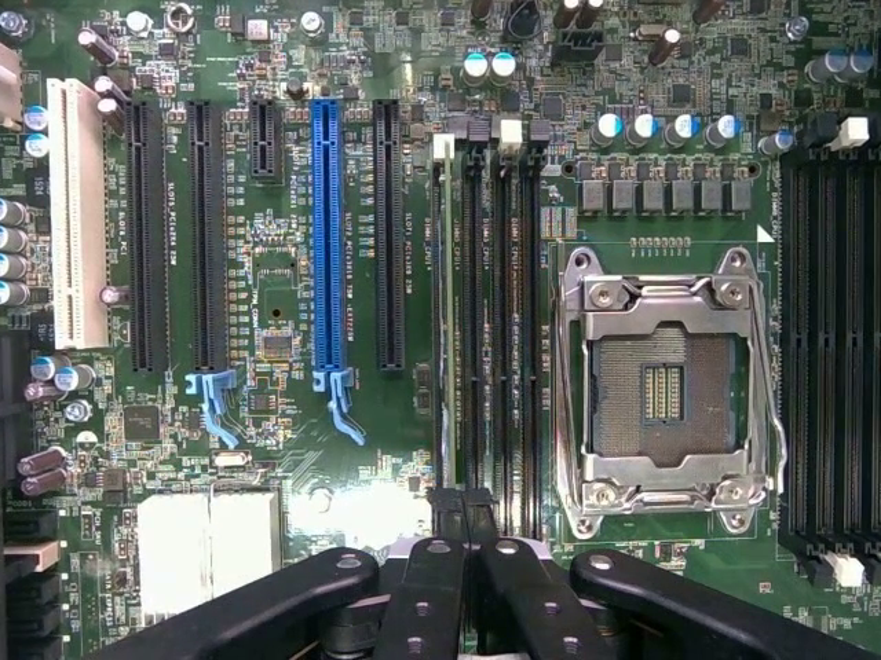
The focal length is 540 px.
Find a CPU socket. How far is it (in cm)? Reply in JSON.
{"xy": [665, 413], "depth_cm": 19.2}
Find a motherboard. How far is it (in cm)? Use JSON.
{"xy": [347, 257], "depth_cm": 18.9}
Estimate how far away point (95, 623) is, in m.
0.19
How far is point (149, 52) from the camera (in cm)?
18.5
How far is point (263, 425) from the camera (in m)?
0.19
